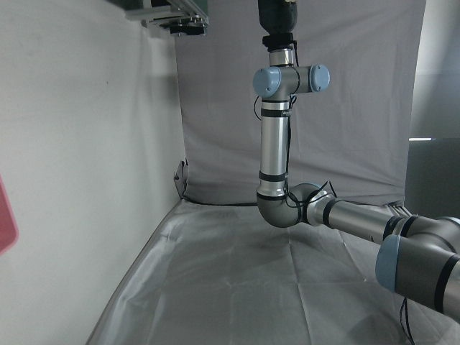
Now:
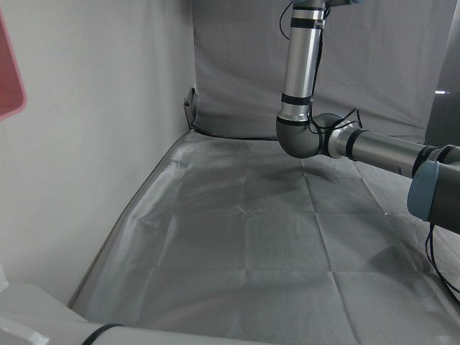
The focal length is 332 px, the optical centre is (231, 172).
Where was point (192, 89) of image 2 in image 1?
[181, 162]
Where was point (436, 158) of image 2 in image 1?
[401, 229]
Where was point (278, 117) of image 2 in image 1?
[257, 192]
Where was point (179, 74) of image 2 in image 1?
[168, 152]
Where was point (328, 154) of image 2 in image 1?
[308, 222]
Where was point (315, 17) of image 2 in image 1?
[282, 108]
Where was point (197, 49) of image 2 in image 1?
[185, 126]
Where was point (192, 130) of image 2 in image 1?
[183, 200]
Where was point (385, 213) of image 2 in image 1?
[365, 279]
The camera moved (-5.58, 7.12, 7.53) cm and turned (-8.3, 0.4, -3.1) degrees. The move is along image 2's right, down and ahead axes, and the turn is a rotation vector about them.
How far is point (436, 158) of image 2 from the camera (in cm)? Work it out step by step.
Same point in image 1: (401, 229)
Lens distortion: small
Corrected for the turn = (401, 229) rotated by (8.3, -0.4, 3.1) degrees = (393, 189)
Shift in x = 393 − 436 = -43 px
Pixels from centre = 393 − 231 = 162 px
Depth = (focal length × move right − pixels from centre × move ahead) ÷ shift = (332 × (-5.58) − 162 × 7.53) ÷ (-43) = (-1852.56 − 1219.86) ÷ (-43) = -3072.42 ÷ (-43) = 71.5 cm
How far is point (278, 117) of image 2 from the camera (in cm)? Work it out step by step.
Same point in image 1: (257, 192)
Lens distortion: small
Corrected for the turn = (257, 192) rotated by (8.3, -0.4, 3.1) degrees = (255, 145)
Shift in y = 145 − 117 = 28 px
Pixels from centre = 145 − 172 = -27 px
Depth = (focal length × move down − pixels from centre × move ahead) ÷ shift = (332 × 7.12 − (-27) × 7.53) ÷ 28 = (2363.84 − (-203.31)) ÷ 28 = 2567.15 ÷ 28 = 91.7 cm
